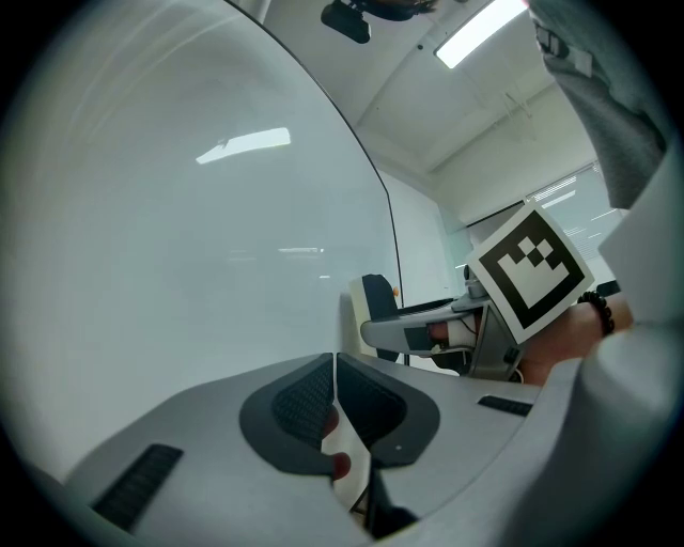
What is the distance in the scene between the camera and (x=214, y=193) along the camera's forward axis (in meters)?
0.080

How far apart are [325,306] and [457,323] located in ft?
0.404

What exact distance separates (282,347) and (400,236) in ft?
3.852

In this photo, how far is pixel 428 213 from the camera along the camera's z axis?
154.7 centimetres

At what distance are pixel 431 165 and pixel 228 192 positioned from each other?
122.40 inches

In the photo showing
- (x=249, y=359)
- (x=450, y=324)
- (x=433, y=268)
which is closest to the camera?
(x=249, y=359)

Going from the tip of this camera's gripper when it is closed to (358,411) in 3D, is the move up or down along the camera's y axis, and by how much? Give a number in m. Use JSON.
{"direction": "down", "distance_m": 0.029}

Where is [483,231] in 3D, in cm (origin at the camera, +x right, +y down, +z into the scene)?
(234.3, -70.8, 212.9)

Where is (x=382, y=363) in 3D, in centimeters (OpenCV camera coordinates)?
(2.4, 5.4, 8.8)

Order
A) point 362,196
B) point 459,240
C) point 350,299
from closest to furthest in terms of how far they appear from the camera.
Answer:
point 350,299 → point 362,196 → point 459,240

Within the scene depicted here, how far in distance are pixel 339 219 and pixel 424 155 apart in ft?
9.267

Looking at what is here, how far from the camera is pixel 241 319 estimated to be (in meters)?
0.088

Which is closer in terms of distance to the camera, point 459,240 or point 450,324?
point 450,324

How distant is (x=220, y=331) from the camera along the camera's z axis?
7.6cm

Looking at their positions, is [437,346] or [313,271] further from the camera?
[313,271]

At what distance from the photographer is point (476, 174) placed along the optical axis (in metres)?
1.852

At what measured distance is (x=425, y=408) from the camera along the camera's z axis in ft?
0.149

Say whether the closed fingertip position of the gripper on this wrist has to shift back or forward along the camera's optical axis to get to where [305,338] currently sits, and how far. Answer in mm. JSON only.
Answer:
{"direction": "forward", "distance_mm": 24}

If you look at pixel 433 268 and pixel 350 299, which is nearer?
pixel 350 299

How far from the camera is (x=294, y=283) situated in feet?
0.440

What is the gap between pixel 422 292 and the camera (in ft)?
3.717

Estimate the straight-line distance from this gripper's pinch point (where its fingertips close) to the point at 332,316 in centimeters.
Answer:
6.8

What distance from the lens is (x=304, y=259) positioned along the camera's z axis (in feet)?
0.490

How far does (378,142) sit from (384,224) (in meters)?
2.092

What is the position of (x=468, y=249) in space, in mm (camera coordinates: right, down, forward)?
(1883, -364, 2036)

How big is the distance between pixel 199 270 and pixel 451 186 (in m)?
3.185

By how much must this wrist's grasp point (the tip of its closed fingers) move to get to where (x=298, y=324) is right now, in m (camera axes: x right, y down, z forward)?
(-0.045, -0.011, 0.020)
